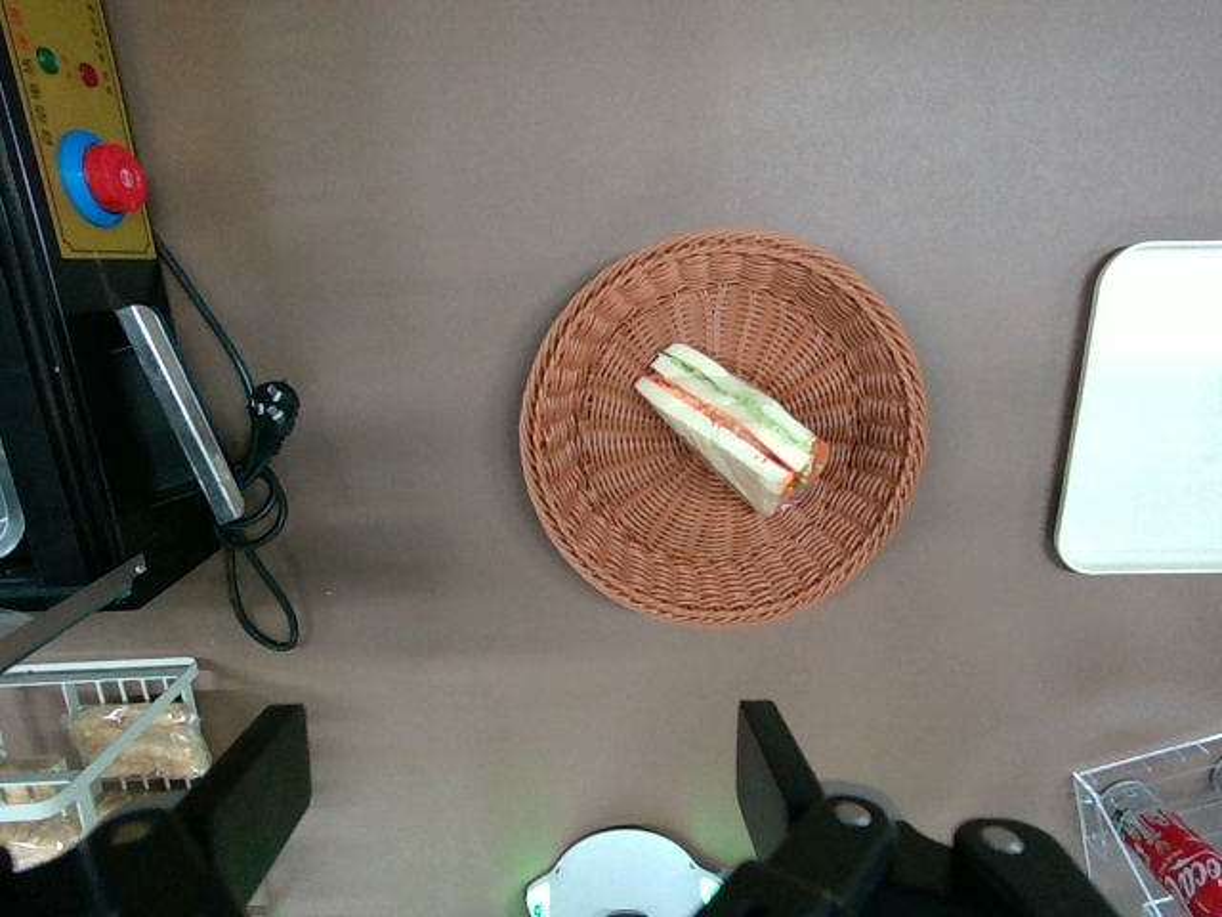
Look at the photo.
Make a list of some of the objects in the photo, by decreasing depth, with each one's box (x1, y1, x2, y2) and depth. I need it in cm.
1. white wire basket: [1073, 734, 1222, 917], 67.6 cm
2. white wire basket: [0, 657, 199, 833], 64.0 cm
3. packaged bread: [69, 703, 212, 779], 62.1 cm
4. white tray: [1056, 243, 1222, 573], 59.9 cm
5. round brown wicker basket: [519, 231, 926, 627], 59.4 cm
6. packaged bread: [0, 789, 158, 871], 58.3 cm
7. red soda bottle: [1102, 779, 1222, 917], 57.0 cm
8. wrapped sandwich: [636, 344, 829, 516], 48.0 cm
9. black toaster oven: [0, 0, 220, 609], 44.4 cm

